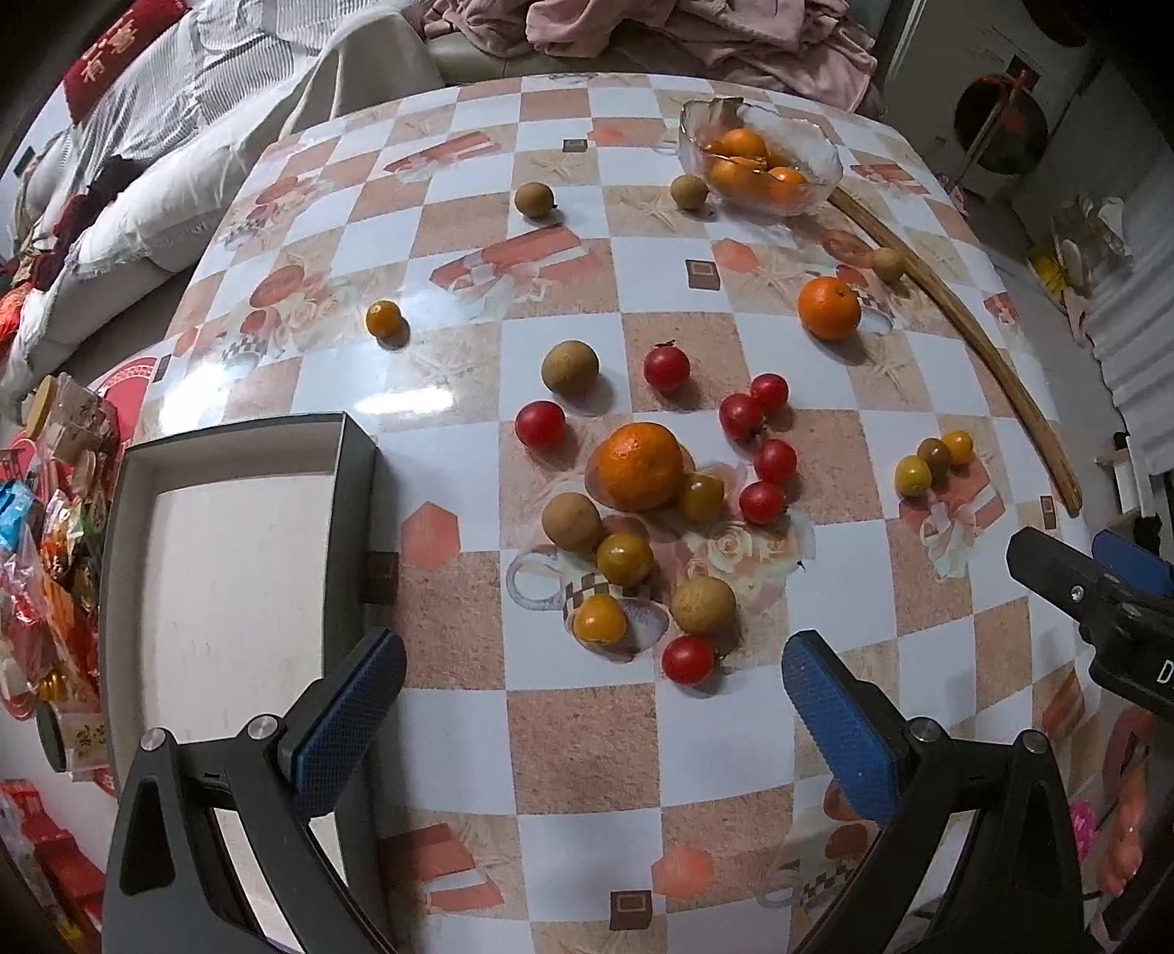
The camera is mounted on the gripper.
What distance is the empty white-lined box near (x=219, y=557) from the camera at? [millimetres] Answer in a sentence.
The depth of the empty white-lined box near (x=219, y=557) is 194mm.

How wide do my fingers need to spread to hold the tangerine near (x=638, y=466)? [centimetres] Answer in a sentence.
Edge to edge, the tangerine near (x=638, y=466) spans 3.6cm.

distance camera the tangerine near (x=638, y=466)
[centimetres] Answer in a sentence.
The tangerine near (x=638, y=466) sits 18.0cm from the camera.

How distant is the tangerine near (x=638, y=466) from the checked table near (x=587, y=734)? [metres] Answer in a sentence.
The real-world distance between the checked table near (x=587, y=734) and the tangerine near (x=638, y=466) is approximately 0.118m.

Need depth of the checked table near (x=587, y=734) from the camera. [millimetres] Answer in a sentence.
From the lens, the checked table near (x=587, y=734) is about 180mm away.

